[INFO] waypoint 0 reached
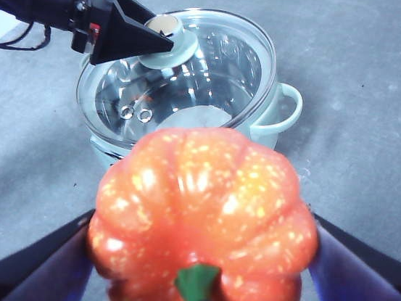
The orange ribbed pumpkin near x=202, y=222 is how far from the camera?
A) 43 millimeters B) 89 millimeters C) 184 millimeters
B
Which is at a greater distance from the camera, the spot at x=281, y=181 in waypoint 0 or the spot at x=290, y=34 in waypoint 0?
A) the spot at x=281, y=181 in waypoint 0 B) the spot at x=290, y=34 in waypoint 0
B
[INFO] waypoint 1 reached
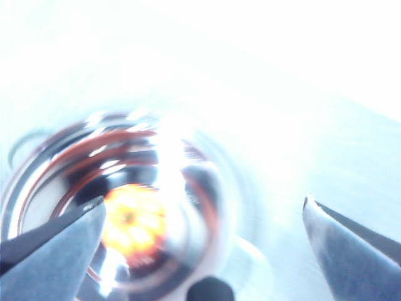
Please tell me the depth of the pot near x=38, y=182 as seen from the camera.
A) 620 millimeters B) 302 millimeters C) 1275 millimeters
B
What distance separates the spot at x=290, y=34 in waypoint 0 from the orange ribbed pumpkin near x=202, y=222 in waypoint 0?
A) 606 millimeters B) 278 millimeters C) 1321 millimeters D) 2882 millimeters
A
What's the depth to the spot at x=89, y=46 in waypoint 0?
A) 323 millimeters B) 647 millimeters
A
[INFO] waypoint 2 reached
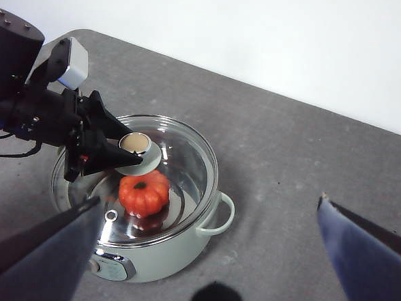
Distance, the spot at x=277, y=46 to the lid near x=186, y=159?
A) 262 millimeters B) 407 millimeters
B
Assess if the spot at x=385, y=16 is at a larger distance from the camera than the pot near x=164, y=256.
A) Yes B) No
A
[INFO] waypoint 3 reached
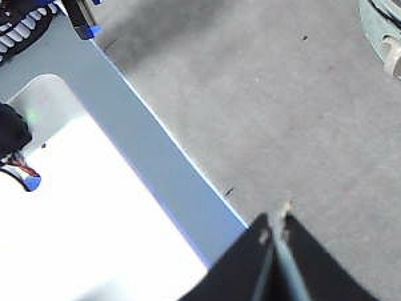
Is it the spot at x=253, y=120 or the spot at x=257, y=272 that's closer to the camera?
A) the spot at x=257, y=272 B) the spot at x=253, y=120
A
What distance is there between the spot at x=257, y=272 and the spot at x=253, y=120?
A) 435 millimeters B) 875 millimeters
A
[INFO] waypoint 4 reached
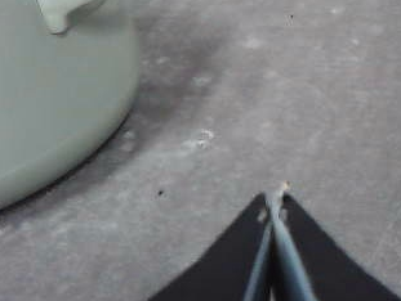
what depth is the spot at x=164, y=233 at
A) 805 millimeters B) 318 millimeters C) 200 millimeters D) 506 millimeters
B
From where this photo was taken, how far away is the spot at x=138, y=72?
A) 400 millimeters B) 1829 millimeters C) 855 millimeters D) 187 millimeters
A
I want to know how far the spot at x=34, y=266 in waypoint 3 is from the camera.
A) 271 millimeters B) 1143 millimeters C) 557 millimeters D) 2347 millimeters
C
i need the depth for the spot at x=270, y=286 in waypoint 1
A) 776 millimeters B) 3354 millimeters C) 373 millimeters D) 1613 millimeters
C
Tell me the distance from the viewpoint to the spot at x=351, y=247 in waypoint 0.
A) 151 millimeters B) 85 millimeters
B
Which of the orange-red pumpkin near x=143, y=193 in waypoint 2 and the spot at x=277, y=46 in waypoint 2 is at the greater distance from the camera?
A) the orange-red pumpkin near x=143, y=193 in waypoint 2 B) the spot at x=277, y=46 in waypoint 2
B
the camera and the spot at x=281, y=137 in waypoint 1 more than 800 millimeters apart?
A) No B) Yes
A
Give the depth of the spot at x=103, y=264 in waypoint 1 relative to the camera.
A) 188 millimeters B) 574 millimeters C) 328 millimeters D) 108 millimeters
C
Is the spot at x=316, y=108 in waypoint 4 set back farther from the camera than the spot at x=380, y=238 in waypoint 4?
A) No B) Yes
B
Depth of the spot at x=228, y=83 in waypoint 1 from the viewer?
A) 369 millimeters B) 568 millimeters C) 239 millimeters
B
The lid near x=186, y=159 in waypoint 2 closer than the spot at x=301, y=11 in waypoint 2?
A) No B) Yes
B
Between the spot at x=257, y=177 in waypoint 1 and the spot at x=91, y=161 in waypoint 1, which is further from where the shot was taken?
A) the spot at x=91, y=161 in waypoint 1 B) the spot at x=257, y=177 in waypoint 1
B
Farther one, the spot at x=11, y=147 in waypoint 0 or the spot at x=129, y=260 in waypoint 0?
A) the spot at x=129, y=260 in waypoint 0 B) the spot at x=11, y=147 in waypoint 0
B
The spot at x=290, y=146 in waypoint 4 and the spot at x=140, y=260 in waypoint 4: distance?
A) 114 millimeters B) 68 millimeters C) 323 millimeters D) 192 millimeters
A
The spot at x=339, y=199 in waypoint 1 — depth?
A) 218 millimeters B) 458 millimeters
B
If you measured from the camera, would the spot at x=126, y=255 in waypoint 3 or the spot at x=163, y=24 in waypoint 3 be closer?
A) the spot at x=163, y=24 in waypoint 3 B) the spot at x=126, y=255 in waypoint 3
B
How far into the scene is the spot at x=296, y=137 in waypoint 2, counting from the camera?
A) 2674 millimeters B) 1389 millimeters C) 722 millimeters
C
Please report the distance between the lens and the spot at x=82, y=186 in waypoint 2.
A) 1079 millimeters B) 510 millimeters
B
